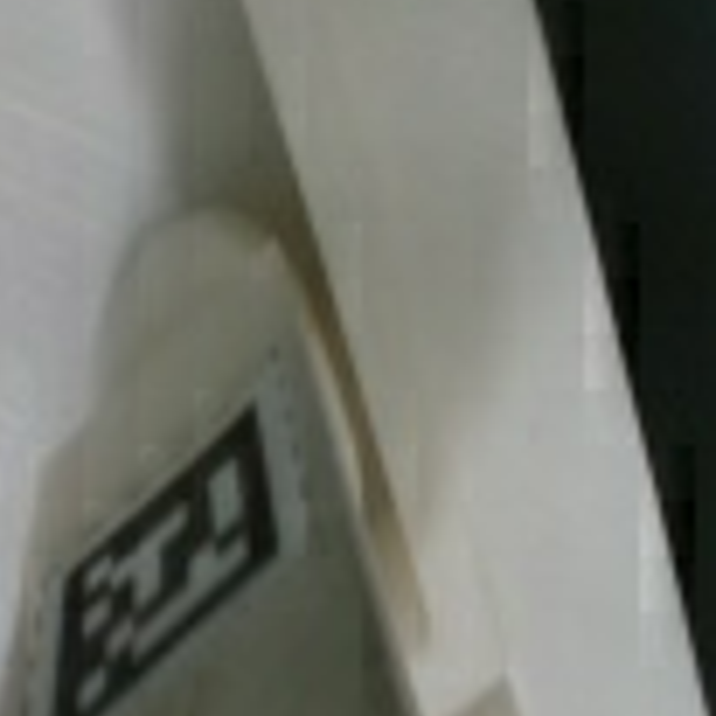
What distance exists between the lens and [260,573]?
78 millimetres

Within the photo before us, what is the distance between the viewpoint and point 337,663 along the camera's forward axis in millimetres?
67

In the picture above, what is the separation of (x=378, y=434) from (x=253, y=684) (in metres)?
0.056

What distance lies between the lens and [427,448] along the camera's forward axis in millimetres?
126

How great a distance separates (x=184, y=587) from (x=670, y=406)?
98 millimetres

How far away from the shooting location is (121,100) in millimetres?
139

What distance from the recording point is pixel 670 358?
6.35 inches

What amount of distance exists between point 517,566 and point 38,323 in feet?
0.210

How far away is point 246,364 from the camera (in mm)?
105

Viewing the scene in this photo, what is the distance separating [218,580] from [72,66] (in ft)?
0.226

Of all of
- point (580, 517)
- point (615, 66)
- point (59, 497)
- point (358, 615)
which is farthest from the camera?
point (615, 66)

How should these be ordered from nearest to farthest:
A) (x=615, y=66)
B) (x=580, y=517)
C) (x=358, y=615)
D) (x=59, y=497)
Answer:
(x=358, y=615)
(x=59, y=497)
(x=580, y=517)
(x=615, y=66)

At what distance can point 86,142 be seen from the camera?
0.457ft

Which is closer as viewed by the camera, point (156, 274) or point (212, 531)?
point (212, 531)

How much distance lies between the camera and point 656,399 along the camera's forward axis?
16.2 cm

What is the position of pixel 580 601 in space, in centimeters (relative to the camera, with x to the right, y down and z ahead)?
(2.6, 1.6, 13.2)

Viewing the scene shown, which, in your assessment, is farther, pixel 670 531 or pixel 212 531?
pixel 670 531

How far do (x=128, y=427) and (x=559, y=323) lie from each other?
1.89 inches

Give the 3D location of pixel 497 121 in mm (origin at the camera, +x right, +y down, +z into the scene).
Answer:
(14, -14, 120)

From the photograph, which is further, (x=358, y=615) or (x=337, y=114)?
(x=337, y=114)

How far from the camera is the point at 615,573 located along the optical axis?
0.435 ft

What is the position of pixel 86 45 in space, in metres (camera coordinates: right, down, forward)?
(-0.034, -0.023, 0.137)
